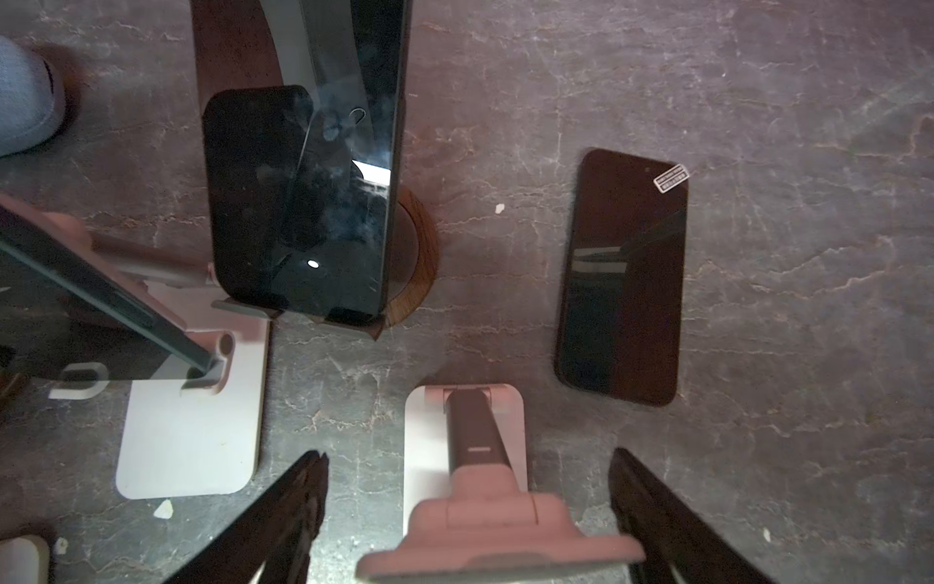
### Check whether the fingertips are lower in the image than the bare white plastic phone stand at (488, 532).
No.

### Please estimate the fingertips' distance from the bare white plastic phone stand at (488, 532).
Around 1.8 cm.

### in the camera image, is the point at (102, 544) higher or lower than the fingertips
Lower.

